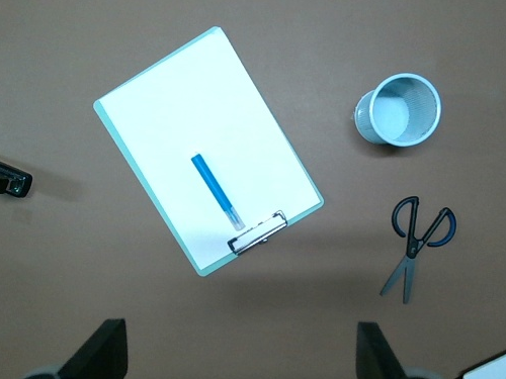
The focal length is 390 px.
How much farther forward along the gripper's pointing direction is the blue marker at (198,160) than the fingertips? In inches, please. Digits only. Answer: 16.5
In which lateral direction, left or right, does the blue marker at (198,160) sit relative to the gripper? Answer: left
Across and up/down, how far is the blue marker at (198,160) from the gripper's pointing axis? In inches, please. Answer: 3.6 to the left, then 2.2 up
